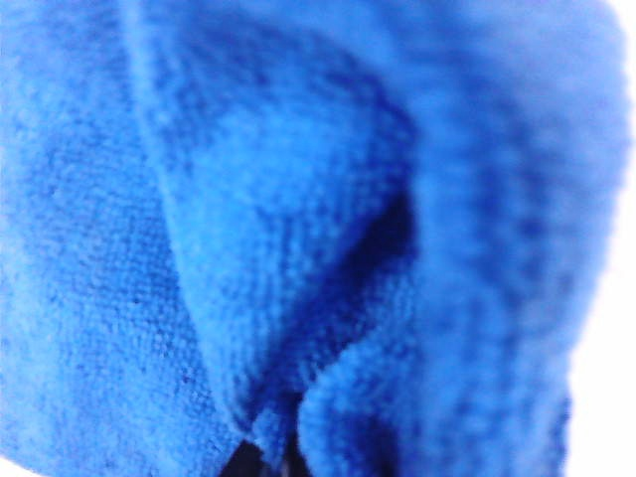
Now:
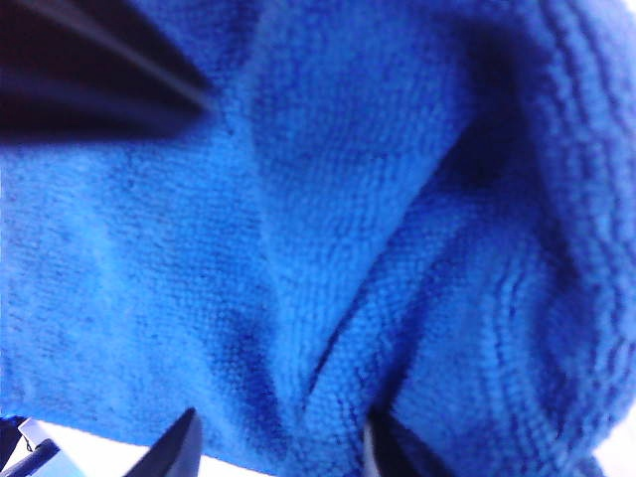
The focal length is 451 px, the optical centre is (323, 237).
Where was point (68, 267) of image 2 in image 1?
out of view
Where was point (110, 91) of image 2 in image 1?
moved
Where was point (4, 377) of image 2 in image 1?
out of view
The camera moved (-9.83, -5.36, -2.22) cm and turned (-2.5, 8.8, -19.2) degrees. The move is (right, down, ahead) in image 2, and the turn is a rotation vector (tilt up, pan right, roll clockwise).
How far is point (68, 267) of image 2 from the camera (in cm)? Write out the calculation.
Match in image 1: out of view, so can't triangulate
Depth by eye: about 12.9 cm
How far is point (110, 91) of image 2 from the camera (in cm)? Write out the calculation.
Match in image 1: it moved, so can't triangulate
Depth by eye: about 5.7 cm
